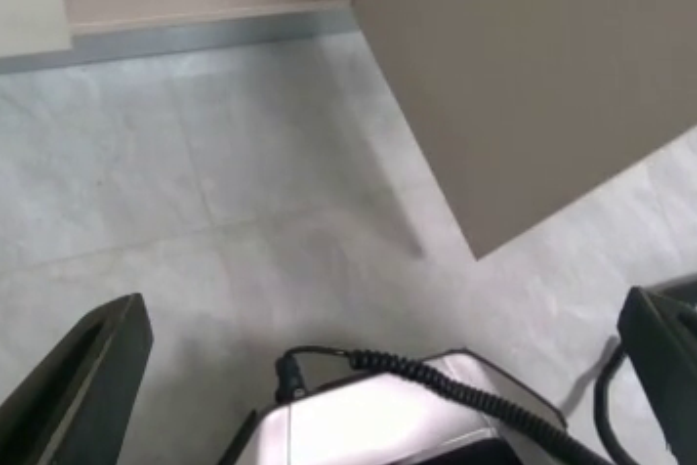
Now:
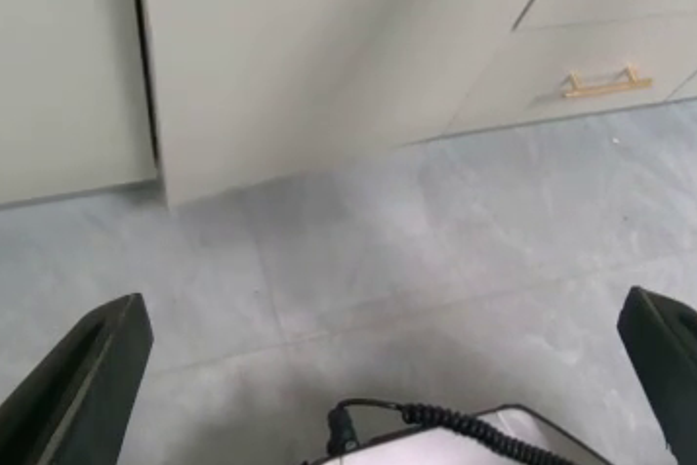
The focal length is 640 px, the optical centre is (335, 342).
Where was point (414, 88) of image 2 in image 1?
out of view
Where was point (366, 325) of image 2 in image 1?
[295, 211]
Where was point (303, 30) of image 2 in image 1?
out of view
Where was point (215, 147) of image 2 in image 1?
[133, 13]
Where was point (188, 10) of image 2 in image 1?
out of view
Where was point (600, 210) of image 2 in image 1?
hidden
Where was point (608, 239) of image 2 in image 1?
hidden
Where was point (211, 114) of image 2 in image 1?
out of view
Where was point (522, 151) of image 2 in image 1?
hidden
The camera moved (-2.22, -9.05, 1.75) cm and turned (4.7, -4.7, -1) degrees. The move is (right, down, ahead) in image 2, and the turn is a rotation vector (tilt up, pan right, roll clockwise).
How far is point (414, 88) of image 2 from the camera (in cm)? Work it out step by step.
Same point in image 1: out of view, so can't triangulate
Estimated depth ≈ 76.6 cm
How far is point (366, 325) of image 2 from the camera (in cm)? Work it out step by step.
Same point in image 1: (295, 211)
Lens distortion: small
Without the rotation = (295, 211) rotated by (-4.7, 4.7, 1) degrees = (350, 265)
Parallax in y = 265 - 325 = -60 px
Pixels from centre = 265 - 342 = -77 px
Depth = (focal length * move down - pixels from centre * move ahead) / parallax = (640 * (-9.05) - (-77) * 1.75) / (-60) = (-5792 - (-134.75)) / (-60) = -5657.25 / (-60) = 94.3 cm
